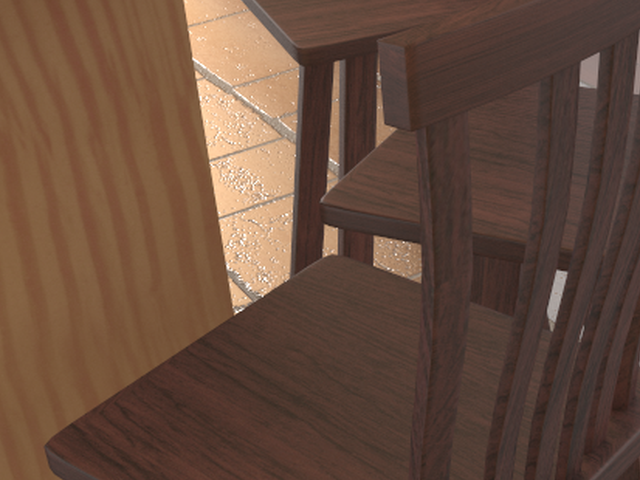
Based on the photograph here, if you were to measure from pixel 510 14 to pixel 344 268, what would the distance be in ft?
2.33

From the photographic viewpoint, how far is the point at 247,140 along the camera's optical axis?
12.2 ft

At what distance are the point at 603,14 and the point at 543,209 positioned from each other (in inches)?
4.8

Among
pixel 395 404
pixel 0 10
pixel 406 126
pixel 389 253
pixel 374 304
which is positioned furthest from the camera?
pixel 389 253

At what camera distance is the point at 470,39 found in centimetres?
72

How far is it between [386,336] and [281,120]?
2540mm

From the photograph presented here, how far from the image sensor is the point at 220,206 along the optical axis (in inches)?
134

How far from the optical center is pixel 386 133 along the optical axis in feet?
12.0

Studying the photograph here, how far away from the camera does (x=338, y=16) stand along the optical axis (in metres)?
2.05

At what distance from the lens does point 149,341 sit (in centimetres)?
181

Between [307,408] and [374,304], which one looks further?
[374,304]

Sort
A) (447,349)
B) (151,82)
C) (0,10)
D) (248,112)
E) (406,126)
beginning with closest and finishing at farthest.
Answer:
1. (406,126)
2. (447,349)
3. (0,10)
4. (151,82)
5. (248,112)

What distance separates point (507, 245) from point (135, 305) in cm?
56

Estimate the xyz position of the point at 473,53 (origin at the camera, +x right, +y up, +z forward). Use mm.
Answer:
(81, 98, 723)

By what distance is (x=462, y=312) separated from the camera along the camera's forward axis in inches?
31.9

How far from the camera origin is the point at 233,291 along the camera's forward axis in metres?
3.04

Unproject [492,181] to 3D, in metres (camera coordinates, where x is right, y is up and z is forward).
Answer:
(0.19, 0.07, 1.55)

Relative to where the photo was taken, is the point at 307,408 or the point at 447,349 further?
the point at 307,408

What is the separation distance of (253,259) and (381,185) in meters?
1.61

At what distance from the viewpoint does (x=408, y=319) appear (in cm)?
132

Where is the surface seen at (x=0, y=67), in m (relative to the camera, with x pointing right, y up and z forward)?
(-0.36, 0.19, 1.57)

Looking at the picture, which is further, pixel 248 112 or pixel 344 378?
pixel 248 112

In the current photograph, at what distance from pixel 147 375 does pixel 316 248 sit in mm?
1196
